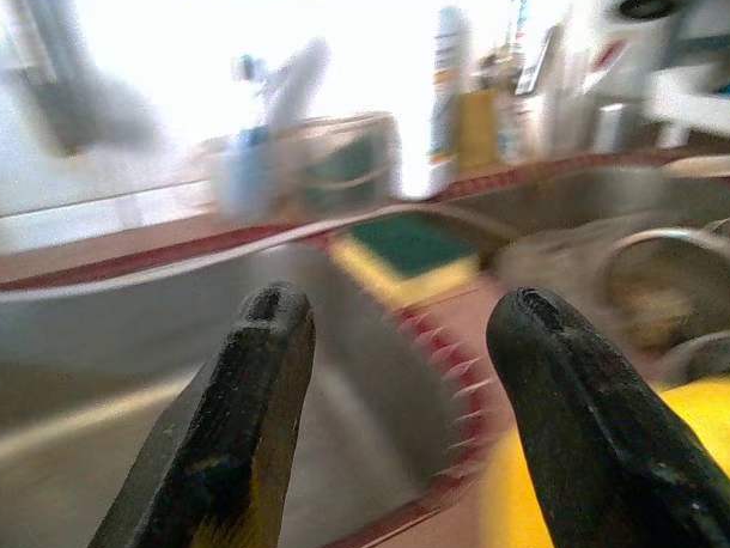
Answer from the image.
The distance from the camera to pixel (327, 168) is 45 centimeters.
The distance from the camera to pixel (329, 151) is 44 centimeters.
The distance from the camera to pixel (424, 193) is 52 centimeters.
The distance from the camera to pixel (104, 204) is 48 centimeters.
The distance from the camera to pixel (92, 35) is 42 centimeters.
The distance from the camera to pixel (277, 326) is 8 centimeters.
